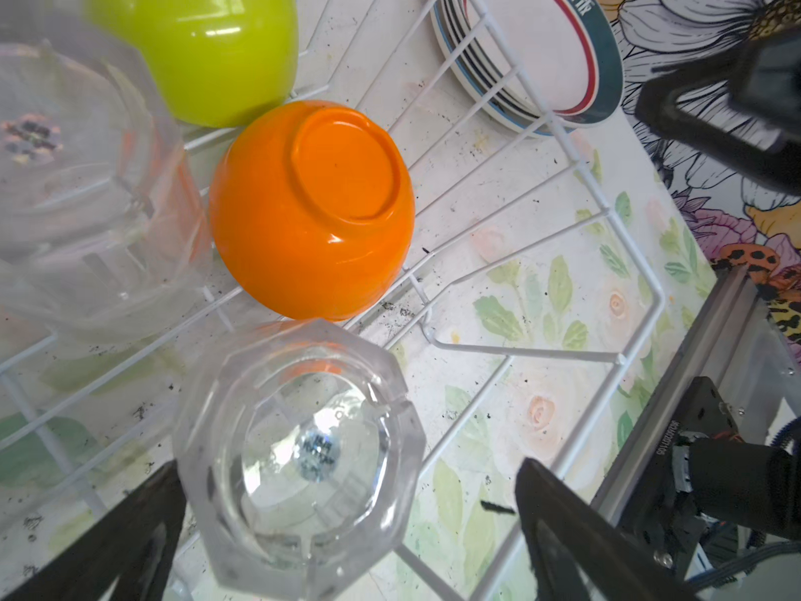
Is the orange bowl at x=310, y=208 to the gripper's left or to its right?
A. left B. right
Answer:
A.
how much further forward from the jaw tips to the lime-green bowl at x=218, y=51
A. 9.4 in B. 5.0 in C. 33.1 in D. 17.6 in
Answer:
B.
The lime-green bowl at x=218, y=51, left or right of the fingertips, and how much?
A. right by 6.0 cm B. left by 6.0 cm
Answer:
B.
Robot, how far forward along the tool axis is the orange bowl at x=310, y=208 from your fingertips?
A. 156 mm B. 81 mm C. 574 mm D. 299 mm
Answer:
B.
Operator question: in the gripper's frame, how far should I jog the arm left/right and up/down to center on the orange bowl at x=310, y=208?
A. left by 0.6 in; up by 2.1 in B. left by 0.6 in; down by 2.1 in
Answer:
A.
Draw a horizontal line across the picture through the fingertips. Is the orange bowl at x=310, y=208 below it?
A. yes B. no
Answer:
B.
